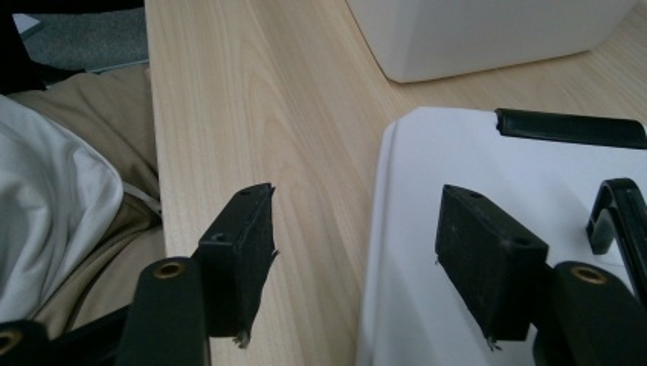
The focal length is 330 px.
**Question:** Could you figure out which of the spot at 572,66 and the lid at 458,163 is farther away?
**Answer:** I'd go with the spot at 572,66.

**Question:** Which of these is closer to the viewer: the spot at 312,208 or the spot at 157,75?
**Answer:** The spot at 312,208, I think.

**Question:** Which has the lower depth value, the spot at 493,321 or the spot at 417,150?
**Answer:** I'd say the spot at 493,321.

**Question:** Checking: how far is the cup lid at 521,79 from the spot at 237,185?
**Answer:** I can't spot any cup lid.

